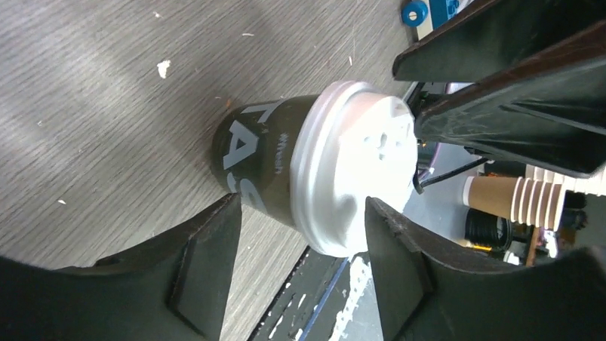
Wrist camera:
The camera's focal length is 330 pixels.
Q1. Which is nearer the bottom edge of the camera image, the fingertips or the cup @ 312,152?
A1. the fingertips

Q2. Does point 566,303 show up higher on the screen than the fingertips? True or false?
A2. false

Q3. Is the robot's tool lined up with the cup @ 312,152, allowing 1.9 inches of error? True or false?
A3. true

